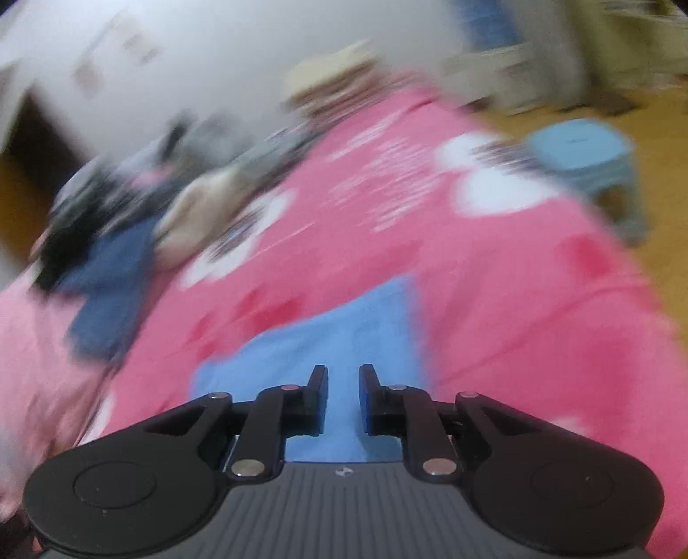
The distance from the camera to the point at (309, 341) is 23.8 cm.
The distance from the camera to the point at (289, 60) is 130.9 cm.
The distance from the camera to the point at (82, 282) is 51.4 cm.
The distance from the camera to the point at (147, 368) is 39.9 cm.
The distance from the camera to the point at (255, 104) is 145.7 cm.
